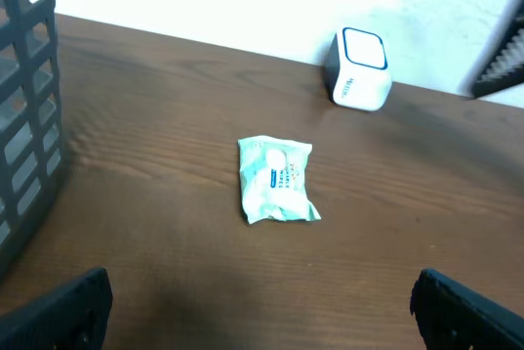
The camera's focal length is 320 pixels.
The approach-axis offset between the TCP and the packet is 22.2 cm.
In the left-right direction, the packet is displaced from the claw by 1.4 cm right.
